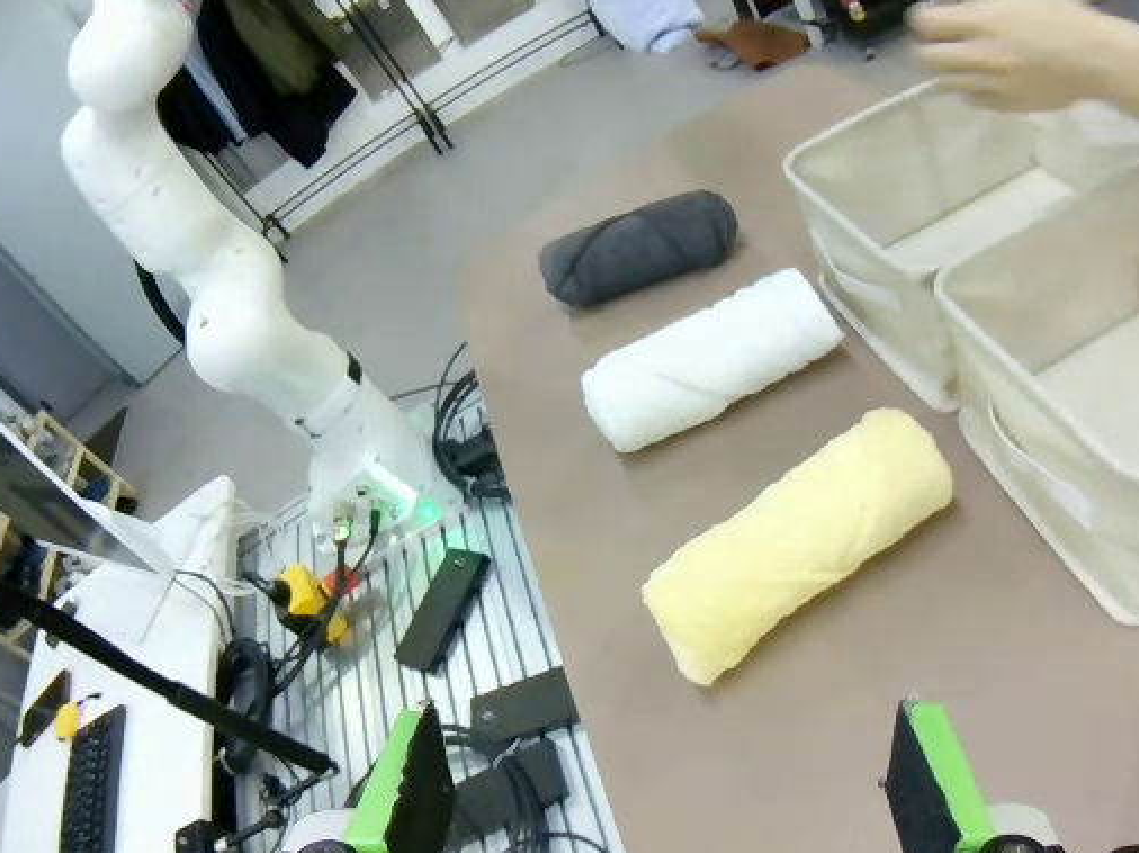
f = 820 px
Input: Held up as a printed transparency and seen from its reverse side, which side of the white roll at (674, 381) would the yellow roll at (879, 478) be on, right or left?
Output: left
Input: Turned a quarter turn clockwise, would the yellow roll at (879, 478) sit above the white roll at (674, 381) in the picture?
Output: no
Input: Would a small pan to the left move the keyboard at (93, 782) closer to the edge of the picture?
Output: no
